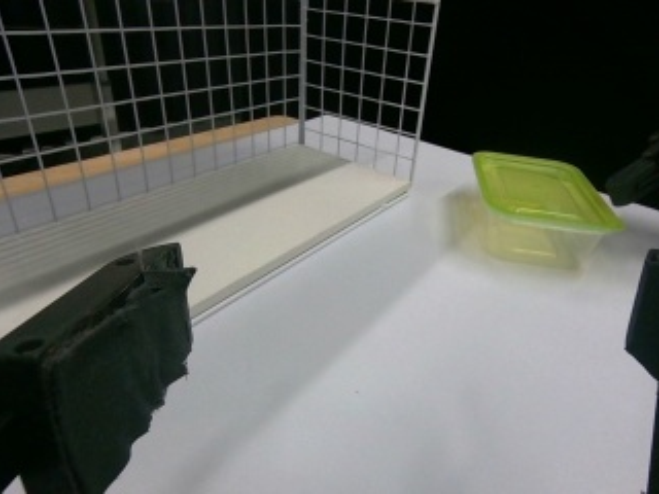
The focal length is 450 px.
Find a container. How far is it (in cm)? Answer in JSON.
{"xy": [550, 215], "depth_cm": 34.9}
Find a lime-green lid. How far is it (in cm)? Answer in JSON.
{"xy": [538, 190], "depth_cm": 41.9}
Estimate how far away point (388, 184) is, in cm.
46.8
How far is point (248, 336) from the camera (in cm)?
27.7
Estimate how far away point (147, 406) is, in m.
0.076
